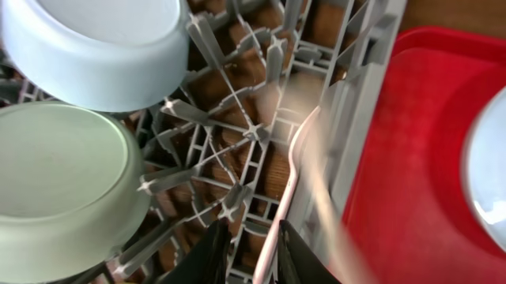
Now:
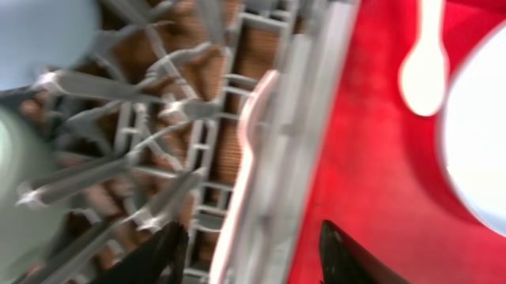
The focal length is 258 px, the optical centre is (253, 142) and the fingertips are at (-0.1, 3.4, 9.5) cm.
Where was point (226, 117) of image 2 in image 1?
[274, 142]
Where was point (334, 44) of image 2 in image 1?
[370, 92]
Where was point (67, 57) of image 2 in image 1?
[168, 89]
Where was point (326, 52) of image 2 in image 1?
[362, 97]
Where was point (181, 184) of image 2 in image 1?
[237, 194]
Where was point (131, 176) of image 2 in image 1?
[194, 185]
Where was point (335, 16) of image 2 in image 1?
[370, 71]
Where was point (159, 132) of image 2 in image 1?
[222, 150]
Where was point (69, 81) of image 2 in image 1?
[178, 107]
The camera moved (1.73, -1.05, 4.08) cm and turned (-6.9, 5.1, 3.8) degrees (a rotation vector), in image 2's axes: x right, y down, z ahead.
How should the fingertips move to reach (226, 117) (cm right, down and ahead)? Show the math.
Match in image 1: (274, 142)
Lens distortion: small
Without the rotation = (274, 142) rotated by (6.9, -5.1, -3.8) degrees = (250, 110)
Shift in x = 250 - 226 = 24 px
Pixels from centre = 250 - 253 = -3 px
Depth = (focal length · move right - pixels from centre · move ahead) / shift = (258 · 1.73 - (-3) · 4.08) / 24 = (446.34 - (-12.24)) / 24 = 458.58 / 24 = 19.1 cm
Right of the camera = (x - centre x) · depth / focal length = (226 - 253) · 19.1 / 258 = -2.0 cm
Down from the camera = (y - centre y) · depth / focal length = (117 - 142) · 19.1 / 258 = -1.9 cm
Offset = (right, down, depth) - fingertips = (-2.0, -1.9, 19.1) - (-0.1, 3.4, 9.5) = (-1.9, -5.3, 9.6) cm
Between the fingers? no
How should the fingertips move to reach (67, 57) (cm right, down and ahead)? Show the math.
Match in image 1: (168, 89)
Lens distortion: small
Without the rotation = (168, 89) rotated by (6.9, -5.1, -3.8) degrees = (134, 60)
Shift in x = 134 - 67 = 67 px
Pixels from centre = 134 - 253 = -119 px
Depth = (focal length · move right - pixels from centre · move ahead) / shift = (258 · 1.73 - (-119) · 4.08) / 67 = (446.34 - (-485.52)) / 67 = 931.86 / 67 = 13.9 cm
Right of the camera ≈ -10.2 cm
Down from the camera ≈ -4.7 cm
Offset = (right, down, depth) - fingertips = (-10.2, -4.7, 13.9) - (-0.1, 3.4, 9.5) = (-10.1, -8.1, 4.4) cm
Between the fingers? no
